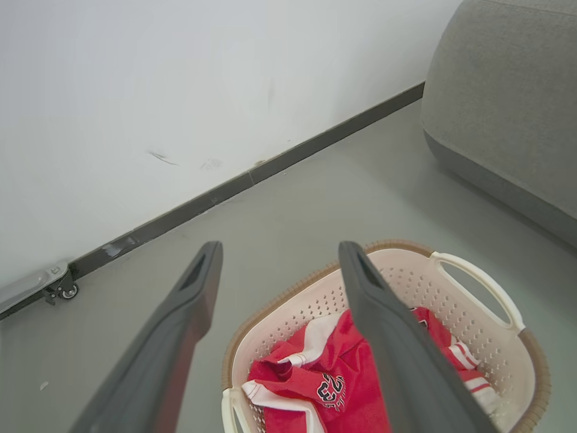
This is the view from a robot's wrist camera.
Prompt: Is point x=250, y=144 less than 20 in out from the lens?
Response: No

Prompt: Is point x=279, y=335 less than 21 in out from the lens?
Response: Yes

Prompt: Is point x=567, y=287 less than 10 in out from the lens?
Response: No

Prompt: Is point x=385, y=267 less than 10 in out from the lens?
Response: No

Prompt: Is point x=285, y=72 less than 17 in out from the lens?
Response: No

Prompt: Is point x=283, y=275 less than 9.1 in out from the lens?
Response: No

